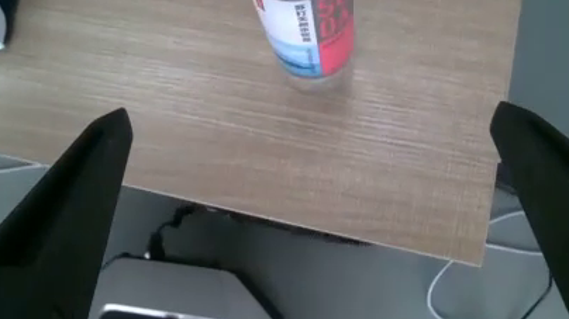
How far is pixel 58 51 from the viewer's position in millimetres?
374

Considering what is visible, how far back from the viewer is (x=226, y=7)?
1.199 ft

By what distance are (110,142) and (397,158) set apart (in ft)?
0.795

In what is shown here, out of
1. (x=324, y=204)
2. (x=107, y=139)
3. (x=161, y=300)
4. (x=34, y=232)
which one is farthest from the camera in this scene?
(x=161, y=300)

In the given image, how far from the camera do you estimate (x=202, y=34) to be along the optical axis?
0.362 m

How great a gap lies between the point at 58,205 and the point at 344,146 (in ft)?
0.830

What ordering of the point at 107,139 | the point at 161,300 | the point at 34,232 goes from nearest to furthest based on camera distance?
the point at 34,232 → the point at 107,139 → the point at 161,300

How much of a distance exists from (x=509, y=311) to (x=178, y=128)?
0.860m

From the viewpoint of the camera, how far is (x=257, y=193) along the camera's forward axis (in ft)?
1.078

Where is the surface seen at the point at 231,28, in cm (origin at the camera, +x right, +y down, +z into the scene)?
(-4.2, -10.4, 36.0)

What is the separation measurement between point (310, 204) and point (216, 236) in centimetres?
75.6

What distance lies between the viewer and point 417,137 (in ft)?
1.061

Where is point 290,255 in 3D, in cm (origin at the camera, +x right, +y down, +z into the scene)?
(1.2, 20.9, 101.7)

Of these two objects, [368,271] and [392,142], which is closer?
[392,142]

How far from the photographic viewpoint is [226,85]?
13.78 inches

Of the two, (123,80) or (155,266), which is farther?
(155,266)

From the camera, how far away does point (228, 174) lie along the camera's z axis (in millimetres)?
334

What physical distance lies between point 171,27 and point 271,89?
0.101m

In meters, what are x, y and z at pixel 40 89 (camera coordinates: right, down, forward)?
(-0.200, -0.058, 0.369)

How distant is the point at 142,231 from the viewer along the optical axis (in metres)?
1.016

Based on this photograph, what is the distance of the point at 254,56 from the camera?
1.157ft

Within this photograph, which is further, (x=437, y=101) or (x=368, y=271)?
(x=368, y=271)

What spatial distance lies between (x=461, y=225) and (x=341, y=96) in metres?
0.121
